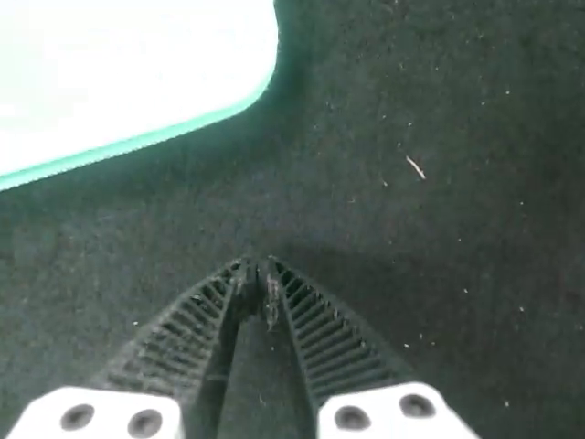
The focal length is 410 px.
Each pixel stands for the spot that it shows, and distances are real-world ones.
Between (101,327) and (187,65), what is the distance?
92mm

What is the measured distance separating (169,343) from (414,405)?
0.056 metres

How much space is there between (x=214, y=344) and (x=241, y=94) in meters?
0.082

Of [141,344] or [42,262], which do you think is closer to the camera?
[141,344]

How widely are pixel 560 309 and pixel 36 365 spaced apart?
17.4 cm

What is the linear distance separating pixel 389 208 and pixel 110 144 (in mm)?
96

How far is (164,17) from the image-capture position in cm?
14.1

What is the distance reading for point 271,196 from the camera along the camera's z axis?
0.460ft

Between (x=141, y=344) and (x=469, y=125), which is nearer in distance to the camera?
(x=141, y=344)

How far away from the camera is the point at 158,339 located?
9.8 centimetres

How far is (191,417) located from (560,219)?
131 mm

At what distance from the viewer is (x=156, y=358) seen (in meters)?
0.094

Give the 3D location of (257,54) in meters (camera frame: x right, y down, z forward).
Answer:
(-0.010, -0.054, 0.141)

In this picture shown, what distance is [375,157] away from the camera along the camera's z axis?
0.462 feet

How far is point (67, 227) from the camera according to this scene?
13.9 centimetres

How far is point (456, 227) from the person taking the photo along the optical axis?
0.140m

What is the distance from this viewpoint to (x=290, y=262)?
0.139 meters

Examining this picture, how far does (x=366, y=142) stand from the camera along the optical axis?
14.1cm

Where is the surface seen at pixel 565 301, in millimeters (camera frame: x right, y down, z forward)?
(93, 29, 139)

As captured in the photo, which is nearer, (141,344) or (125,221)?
(141,344)

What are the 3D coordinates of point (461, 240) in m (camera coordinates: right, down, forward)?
(0.058, 0.008, 0.140)
